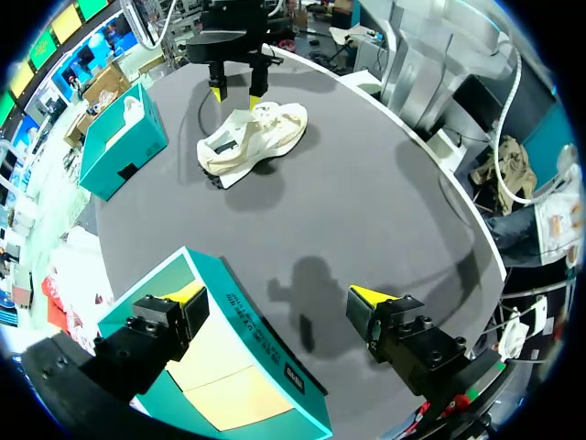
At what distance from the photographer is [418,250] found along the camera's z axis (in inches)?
13.98

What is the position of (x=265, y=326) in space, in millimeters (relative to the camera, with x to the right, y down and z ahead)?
(-37, 202, 319)

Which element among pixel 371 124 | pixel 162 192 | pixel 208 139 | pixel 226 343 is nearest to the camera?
pixel 226 343

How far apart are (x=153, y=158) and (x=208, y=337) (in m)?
0.523

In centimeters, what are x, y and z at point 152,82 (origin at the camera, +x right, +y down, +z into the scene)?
(-225.3, -231.3, 207.6)

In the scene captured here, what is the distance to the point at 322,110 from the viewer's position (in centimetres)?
49.4

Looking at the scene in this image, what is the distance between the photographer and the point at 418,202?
39.1 cm

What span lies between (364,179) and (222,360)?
0.504 meters

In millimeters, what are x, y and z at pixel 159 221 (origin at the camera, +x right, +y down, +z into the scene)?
(-311, 8, 410)

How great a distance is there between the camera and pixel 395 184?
1.340 feet

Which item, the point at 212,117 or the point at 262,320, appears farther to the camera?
the point at 212,117

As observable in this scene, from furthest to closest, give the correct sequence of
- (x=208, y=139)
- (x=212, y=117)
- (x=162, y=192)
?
(x=212, y=117)
(x=162, y=192)
(x=208, y=139)

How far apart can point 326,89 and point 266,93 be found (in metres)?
0.198

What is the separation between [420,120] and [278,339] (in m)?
1.010

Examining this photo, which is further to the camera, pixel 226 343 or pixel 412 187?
pixel 412 187

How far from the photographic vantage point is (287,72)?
22.66 inches

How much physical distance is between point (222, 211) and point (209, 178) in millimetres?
94

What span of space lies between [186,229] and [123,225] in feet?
0.799

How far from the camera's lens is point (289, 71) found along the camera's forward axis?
1.894 ft

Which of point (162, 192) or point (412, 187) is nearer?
point (412, 187)

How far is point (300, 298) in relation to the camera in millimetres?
344

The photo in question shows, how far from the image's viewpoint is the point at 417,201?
392 millimetres

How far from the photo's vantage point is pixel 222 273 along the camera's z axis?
32.7cm
